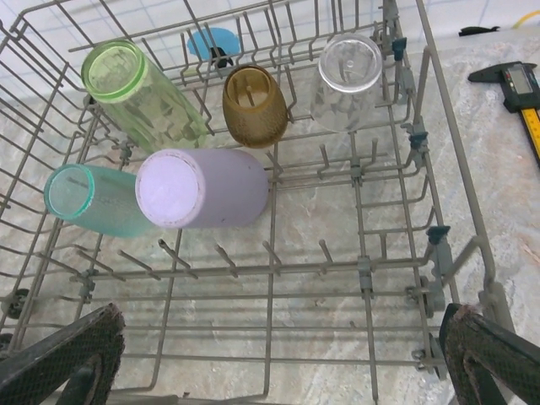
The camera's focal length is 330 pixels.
Viewed upside down, would the tall pale green cup at (140, 88) look higher in the photo than the teal cup at (93, 202)? Answer: No.
Suppose the lilac cup at (203, 186) gets towed away from the caliper. Which side of the lilac cup at (203, 186) is at the front, left or right? Answer: Left.
If the caliper and the teal cup at (93, 202) were packed in a box in reverse order from how the photo shows them, which side would the teal cup at (93, 202) be on, right or left? Answer: Right.
Seen from the wrist camera, if the arm fetches the lilac cup at (203, 186) and brings it back to the gripper's starting point, is the trip back a move to the left? Answer: No.
If I want a cropped picture showing the amber-brown cup at (253, 105) without the teal cup at (93, 202), should I cut from the right or left side? Answer: Left.
If I put my fingers on the left side of the tall pale green cup at (140, 88), from the camera's view, are they between the tall pale green cup at (140, 88) and the amber-brown cup at (253, 105)? Answer: No.
